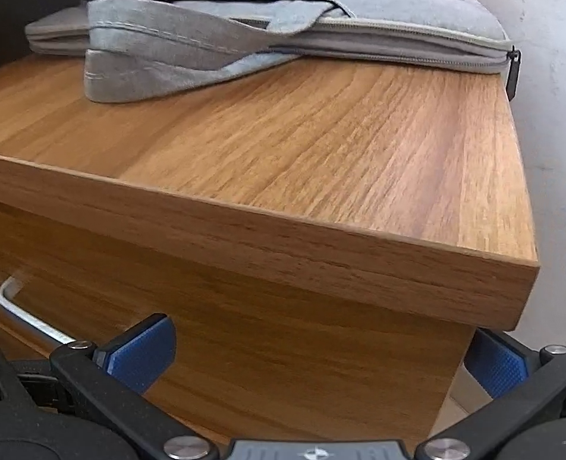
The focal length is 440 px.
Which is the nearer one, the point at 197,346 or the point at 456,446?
the point at 456,446

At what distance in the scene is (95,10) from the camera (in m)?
0.196

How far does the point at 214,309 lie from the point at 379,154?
0.276ft

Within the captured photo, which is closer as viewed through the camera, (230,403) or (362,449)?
(362,449)

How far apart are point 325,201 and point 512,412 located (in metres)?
0.077

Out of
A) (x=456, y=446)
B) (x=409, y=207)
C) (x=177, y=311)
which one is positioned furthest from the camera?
(x=177, y=311)

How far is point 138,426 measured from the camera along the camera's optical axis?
0.213 feet

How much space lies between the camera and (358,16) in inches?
9.59

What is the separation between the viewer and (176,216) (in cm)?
13.5

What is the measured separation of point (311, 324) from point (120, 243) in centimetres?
8.1

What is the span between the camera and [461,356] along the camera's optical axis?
135 mm

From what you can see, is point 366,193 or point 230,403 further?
point 230,403

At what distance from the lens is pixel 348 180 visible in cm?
13.3

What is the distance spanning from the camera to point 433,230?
0.110 m

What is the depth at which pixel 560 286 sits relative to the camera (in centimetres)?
46.4

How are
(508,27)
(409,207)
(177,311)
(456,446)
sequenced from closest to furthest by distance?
1. (456,446)
2. (409,207)
3. (177,311)
4. (508,27)

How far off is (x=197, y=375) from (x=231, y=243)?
0.338ft

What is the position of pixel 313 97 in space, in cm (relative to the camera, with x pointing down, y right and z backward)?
(-6.1, 1.3, -19.7)

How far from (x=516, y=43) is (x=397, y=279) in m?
0.440

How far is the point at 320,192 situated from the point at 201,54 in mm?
110

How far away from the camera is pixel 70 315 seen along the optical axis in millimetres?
230

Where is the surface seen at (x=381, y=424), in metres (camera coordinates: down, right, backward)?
(0.083, 0.041, -0.173)

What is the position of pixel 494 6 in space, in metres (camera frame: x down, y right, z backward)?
(-0.259, 0.240, -0.424)
